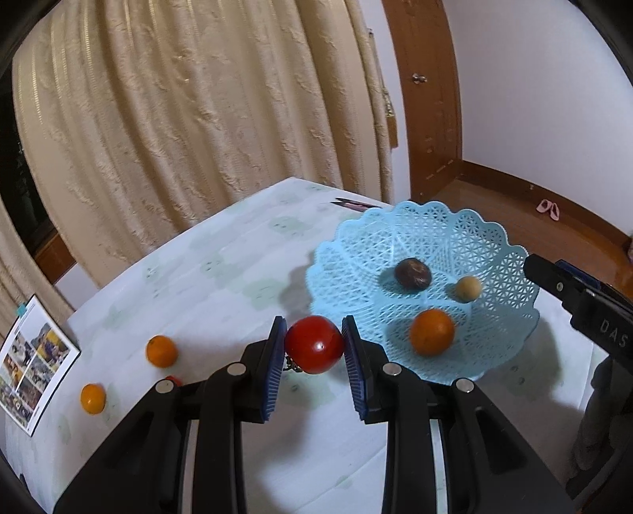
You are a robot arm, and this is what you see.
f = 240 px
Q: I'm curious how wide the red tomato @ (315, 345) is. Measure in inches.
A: ~1.0 in
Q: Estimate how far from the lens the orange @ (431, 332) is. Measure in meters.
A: ~0.165 m
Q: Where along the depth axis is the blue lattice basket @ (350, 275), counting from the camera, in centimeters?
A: ~24.9 cm
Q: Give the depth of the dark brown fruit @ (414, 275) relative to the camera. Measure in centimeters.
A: ~22.2 cm
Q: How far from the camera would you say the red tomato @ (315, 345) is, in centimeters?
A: ~10.4 cm
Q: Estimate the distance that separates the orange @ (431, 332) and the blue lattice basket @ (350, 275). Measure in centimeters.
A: ~10.7 cm
